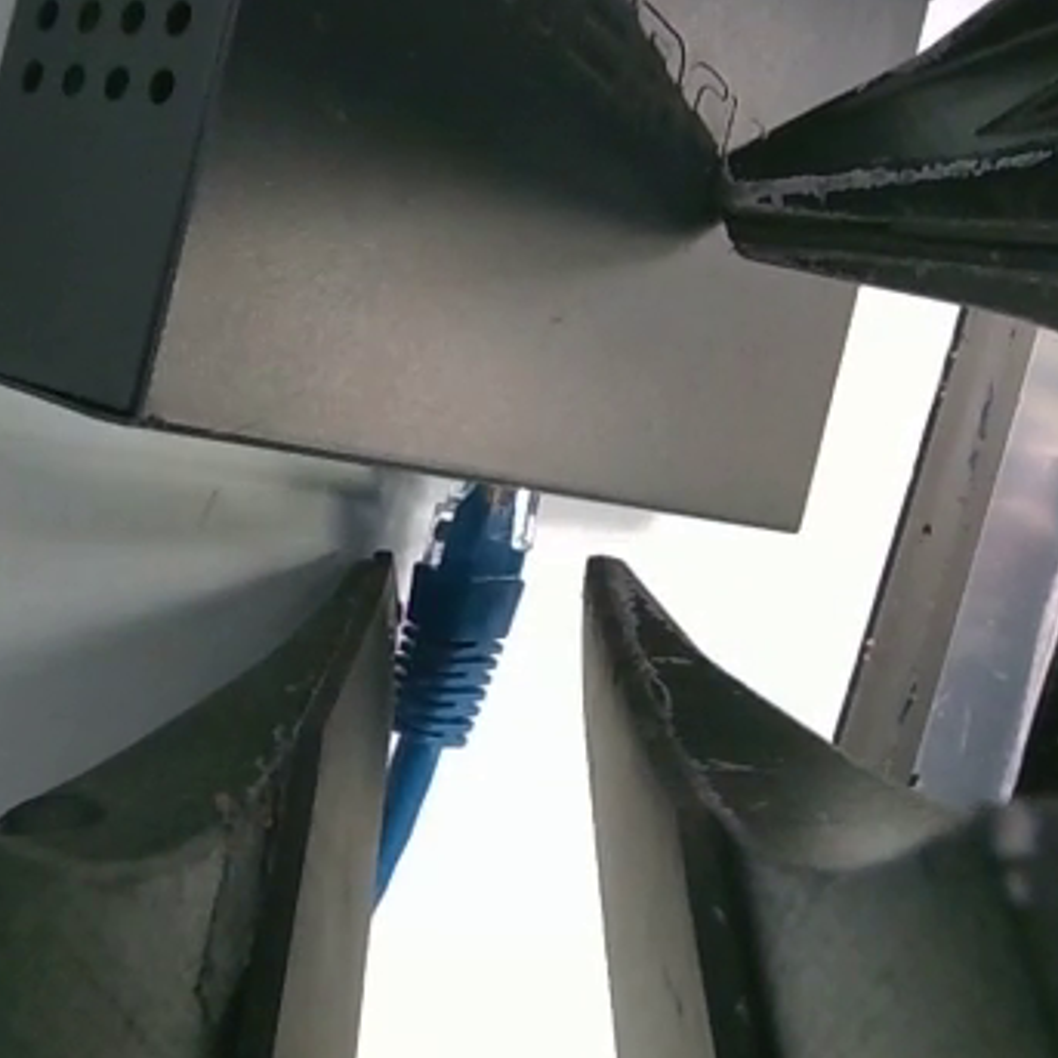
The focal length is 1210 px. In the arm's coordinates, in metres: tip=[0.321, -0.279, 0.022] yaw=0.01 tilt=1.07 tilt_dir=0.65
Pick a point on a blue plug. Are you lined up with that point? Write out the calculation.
Blue plug: pixel (454, 630)
Spot straight below the gripper: (483, 593)
Error right in the picture: about -0.005 m
Error up in the picture: about -0.003 m
Picture right, in the arm's axes = (cos(yaw), sin(yaw)) = (cos(0.01), sin(0.01)) = (1.000, 0.010)
Picture up, in the arm's axes = (-sin(yaw), cos(yaw)) = (-0.010, 1.000)
Move = error right * picture right + error up * picture up = -0.005 * (1.000, 0.010) + (-0.003) * (-0.010, 1.000) = (-0.005, -0.003) m
Goal = tip + move = (0.321, -0.279) + (-0.005, -0.003) = (0.316, -0.282) m
Length of the move = sqrt((-0.005)^2 + (-0.003)^2) = 0.006 m
Lined up (within 0.02 m)? 0.006 < 0.02, so yes
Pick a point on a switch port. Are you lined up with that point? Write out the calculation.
Switch port: pixel (495, 461)
Spot straight below the gripper: (483, 593)
Error right in the picture: about -0.012 m
Error up in the picture: about 0.023 m
Picture right, in the arm's axes = (cos(yaw), sin(yaw)) = (cos(0.01), sin(0.01)) = (1.000, 0.010)
Picture up, in the arm's axes = (-sin(yaw), cos(yaw)) = (-0.010, 1.000)
Move = error right * picture right + error up * picture up = -0.012 * (1.000, 0.010) + 0.023 * (-0.010, 1.000) = (-0.012, 0.023) m
Goal = tip + move = (0.321, -0.279) + (-0.012, 0.023) = (0.309, -0.256) m
Length of the move = sqrt((-0.012)^2 + 0.023^2) = 0.026 m
Lined up (within 0.02 m)? 0.026 >= 0.02, so no
